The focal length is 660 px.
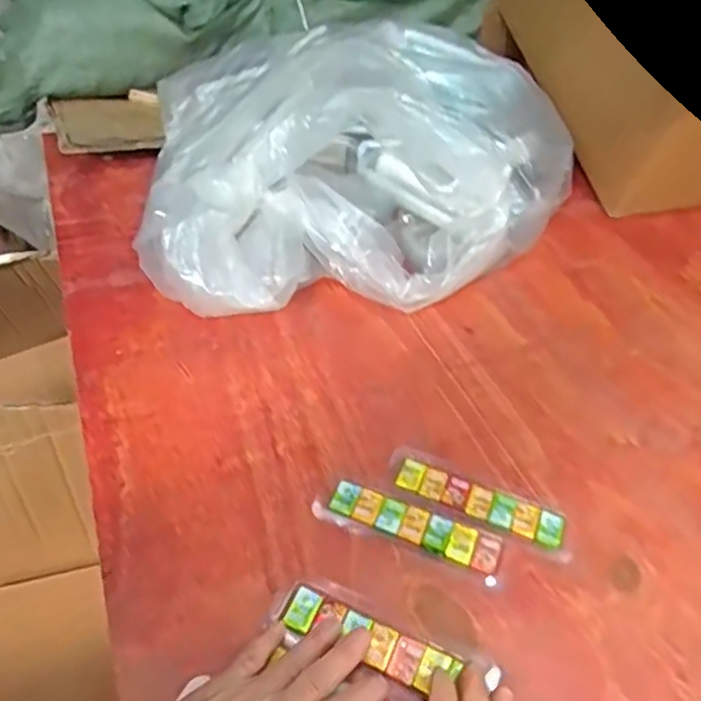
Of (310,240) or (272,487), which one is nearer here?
(272,487)

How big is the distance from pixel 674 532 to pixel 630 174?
1.346ft

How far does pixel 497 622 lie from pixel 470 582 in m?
0.029

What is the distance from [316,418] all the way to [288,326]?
0.364 ft

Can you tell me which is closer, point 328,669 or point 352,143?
point 328,669

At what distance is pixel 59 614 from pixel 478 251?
2.053ft

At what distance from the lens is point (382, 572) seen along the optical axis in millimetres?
435

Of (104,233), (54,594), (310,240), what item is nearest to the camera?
(310,240)

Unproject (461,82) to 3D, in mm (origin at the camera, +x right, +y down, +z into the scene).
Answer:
(118, -285, 702)

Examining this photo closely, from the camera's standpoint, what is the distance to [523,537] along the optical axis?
45.7 centimetres

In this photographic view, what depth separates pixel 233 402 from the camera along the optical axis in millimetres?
530

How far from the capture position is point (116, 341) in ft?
1.856

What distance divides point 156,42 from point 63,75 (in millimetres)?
125

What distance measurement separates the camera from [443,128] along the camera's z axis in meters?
0.576

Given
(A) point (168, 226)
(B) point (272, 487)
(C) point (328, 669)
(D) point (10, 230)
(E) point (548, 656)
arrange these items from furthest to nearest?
(D) point (10, 230) > (A) point (168, 226) > (B) point (272, 487) > (E) point (548, 656) > (C) point (328, 669)

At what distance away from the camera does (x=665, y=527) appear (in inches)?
18.71

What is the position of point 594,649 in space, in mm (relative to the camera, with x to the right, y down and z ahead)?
(152, 186, 411)

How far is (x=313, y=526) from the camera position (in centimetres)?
45.3

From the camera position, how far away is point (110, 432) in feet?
1.623

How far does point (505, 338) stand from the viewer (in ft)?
1.999

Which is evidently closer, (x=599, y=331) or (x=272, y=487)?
(x=272, y=487)

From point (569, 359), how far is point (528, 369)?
44mm

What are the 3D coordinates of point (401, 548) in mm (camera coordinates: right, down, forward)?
(34, 134, 447)
